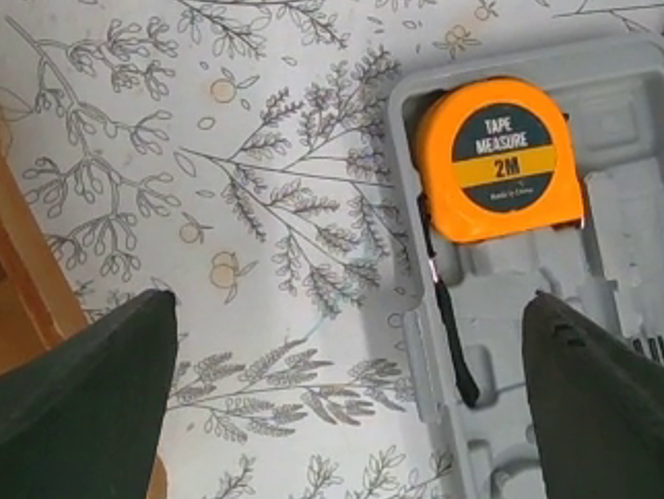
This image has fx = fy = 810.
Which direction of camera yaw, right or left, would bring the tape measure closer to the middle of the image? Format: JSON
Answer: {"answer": "right"}
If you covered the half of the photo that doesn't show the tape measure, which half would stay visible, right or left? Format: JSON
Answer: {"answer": "right"}
